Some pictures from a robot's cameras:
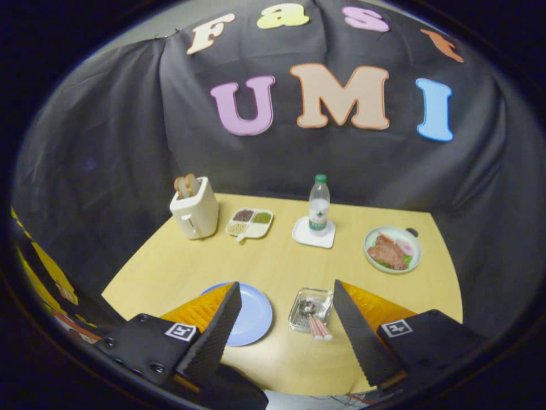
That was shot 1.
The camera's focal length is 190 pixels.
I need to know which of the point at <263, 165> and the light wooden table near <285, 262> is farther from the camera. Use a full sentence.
Out of the point at <263, 165> and the light wooden table near <285, 262>, the one further from the camera is the point at <263, 165>.
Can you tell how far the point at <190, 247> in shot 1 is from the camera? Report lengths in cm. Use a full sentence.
The distance from the camera to the point at <190, 247> in shot 1 is 59.7 cm.
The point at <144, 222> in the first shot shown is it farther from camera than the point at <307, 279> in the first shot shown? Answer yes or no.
Yes
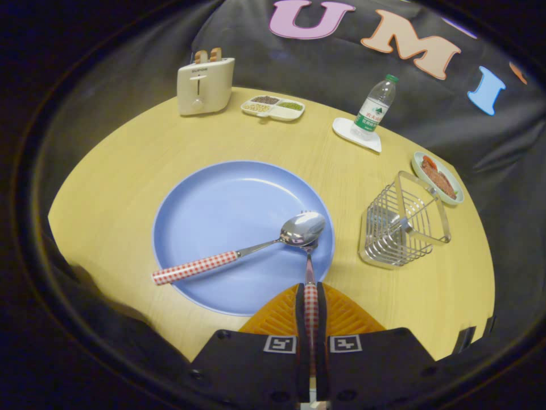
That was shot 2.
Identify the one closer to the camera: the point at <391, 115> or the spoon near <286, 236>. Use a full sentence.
Comparing the point at <391, 115> and the spoon near <286, 236>, the smaller distance from the camera belongs to the spoon near <286, 236>.
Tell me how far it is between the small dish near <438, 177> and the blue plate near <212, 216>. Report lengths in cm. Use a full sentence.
The estimated distance from the blue plate near <212, 216> to the small dish near <438, 177> is 49.6 cm.
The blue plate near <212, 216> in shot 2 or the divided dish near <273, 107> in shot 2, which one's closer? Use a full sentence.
When the divided dish near <273, 107> in shot 2 and the blue plate near <212, 216> in shot 2 are compared by distance to the camera, the closer is the blue plate.
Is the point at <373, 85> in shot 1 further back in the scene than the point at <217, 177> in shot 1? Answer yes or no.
No
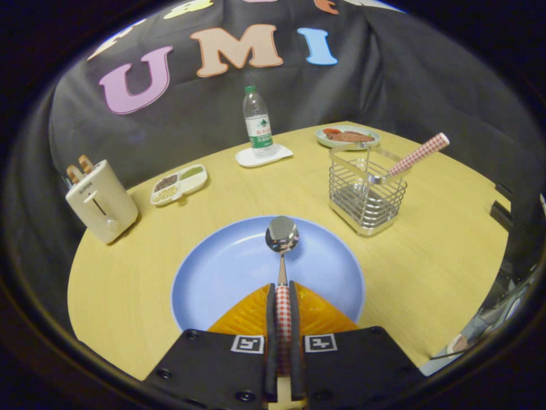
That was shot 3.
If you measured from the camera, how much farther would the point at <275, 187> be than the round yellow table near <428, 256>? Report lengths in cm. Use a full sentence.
The front-to-back separation from the round yellow table near <428, 256> back to the point at <275, 187> is 18.2 cm.
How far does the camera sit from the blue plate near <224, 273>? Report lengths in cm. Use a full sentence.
The distance from the camera to the blue plate near <224, 273> comes out to 20.2 cm.
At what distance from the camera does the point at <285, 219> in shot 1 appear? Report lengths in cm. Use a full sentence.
Looking through the camera, the point at <285, 219> in shot 1 is about 68.0 cm away.
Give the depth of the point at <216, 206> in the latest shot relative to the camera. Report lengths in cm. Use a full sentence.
The picture puts the point at <216, 206> in the latest shot at a depth of 32.8 cm.
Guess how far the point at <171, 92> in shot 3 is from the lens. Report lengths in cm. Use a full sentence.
Along the camera's viewing axis, the point at <171, 92> in shot 3 is 44.4 cm out.
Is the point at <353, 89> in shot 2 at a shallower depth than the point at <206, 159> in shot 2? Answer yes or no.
No
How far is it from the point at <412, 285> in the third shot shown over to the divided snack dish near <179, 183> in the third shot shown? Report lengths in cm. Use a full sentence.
The point at <412, 285> in the third shot shown and the divided snack dish near <179, 183> in the third shot shown sit about 48.5 cm from each other.
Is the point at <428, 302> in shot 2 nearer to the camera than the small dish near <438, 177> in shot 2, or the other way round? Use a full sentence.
Comparing the small dish near <438, 177> in shot 2 with the point at <428, 302> in shot 2, the nearer to the camera is the point at <428, 302> in shot 2.
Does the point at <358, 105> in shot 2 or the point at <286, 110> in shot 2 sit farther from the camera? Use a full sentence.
When the point at <358, 105> in shot 2 and the point at <286, 110> in shot 2 are compared by camera distance, the farther is the point at <358, 105> in shot 2.
